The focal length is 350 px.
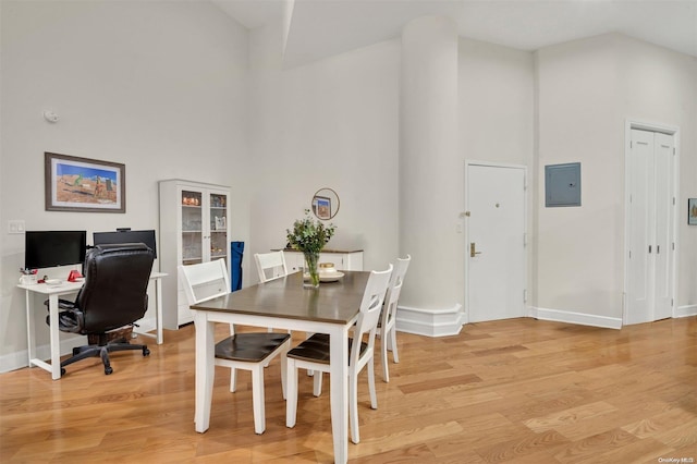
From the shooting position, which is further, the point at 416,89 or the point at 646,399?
the point at 416,89

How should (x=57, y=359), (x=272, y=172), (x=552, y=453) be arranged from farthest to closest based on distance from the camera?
(x=272, y=172)
(x=57, y=359)
(x=552, y=453)

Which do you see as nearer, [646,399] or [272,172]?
[646,399]

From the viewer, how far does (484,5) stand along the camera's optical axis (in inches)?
142

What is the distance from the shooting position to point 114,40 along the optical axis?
12.0 ft

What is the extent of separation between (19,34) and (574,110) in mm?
5717

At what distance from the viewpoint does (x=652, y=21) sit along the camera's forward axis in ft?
12.7

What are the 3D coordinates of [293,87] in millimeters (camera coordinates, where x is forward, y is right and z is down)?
(4988, -790, -2073)

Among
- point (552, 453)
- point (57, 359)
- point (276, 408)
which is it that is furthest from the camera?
point (57, 359)

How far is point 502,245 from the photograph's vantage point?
14.4 ft

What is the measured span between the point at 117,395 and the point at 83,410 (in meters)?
0.21

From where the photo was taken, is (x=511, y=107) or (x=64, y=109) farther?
(x=511, y=107)

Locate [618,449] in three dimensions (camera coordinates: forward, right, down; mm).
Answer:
(1868, 1450, 1169)

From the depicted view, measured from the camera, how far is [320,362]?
73.9 inches

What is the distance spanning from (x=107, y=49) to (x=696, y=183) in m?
7.31

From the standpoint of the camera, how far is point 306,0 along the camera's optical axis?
3336 millimetres

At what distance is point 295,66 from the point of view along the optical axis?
4949mm

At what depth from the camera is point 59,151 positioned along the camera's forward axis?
3207 mm

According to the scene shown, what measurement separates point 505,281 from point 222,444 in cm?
373

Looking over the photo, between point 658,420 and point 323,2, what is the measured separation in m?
4.21

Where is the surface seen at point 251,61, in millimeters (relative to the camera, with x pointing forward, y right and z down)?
(5363, -1506, -2633)

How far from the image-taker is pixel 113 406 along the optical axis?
230 centimetres

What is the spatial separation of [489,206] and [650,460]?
9.68 feet
